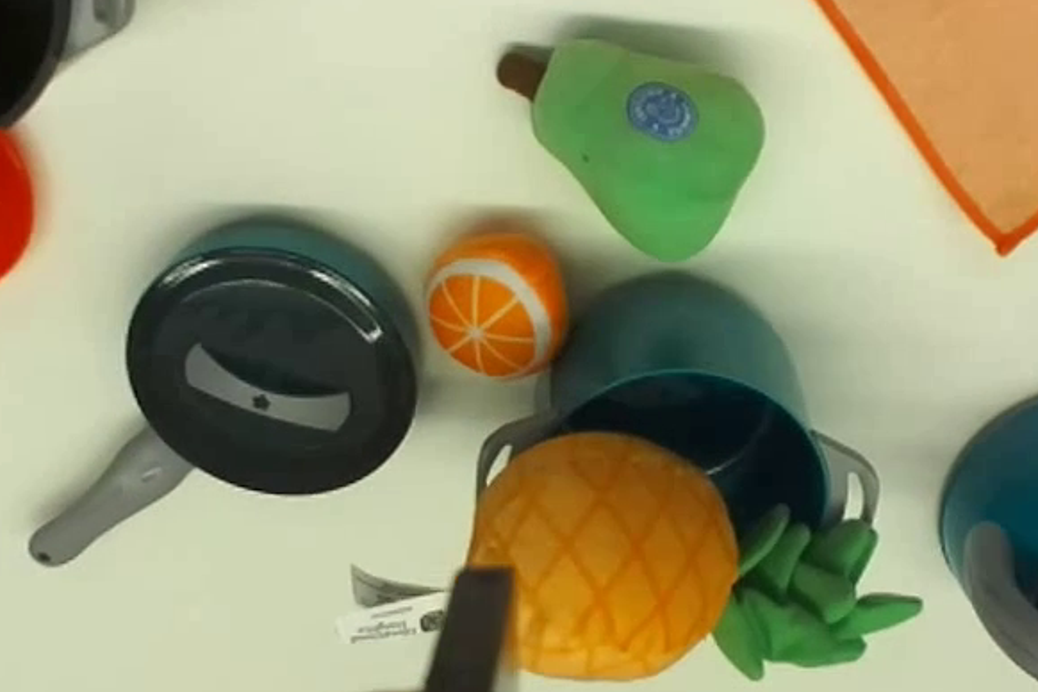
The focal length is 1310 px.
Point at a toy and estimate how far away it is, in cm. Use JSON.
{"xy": [644, 120], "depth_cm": 43.0}
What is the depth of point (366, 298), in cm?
48.9
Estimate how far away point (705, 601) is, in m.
0.434
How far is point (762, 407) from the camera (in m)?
0.544
